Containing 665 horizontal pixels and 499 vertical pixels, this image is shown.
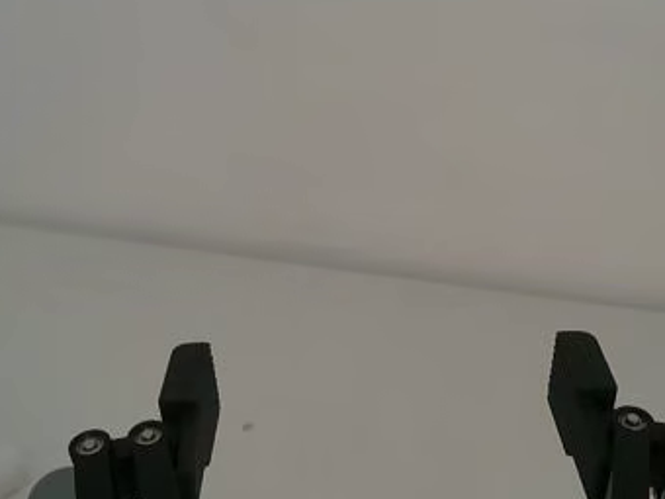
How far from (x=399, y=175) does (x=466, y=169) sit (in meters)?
0.039

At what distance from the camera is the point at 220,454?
33.8 cm

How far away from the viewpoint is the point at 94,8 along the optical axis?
445 mm

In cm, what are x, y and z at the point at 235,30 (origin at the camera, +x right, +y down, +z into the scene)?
(-5.3, -12.1, 43.1)

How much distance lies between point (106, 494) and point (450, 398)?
260 mm

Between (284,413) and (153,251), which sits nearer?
(284,413)

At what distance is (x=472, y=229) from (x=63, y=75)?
10.27 inches

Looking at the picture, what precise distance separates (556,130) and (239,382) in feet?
0.698

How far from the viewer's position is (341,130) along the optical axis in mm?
443

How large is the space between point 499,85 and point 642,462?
299mm

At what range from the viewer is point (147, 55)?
1.479 feet

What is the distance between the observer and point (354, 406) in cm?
36.8

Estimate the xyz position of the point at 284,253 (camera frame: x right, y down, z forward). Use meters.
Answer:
(-0.030, 0.003, 0.492)

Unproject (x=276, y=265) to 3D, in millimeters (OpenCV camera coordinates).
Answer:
(-34, 10, 476)

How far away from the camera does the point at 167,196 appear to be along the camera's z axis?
0.493 meters

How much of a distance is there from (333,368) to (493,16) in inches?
7.71

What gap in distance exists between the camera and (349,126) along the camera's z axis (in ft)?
1.444

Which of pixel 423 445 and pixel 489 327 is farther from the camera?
pixel 489 327

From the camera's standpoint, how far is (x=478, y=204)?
0.445 m

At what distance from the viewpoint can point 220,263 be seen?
47.4cm

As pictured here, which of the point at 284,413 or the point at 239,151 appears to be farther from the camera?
the point at 239,151
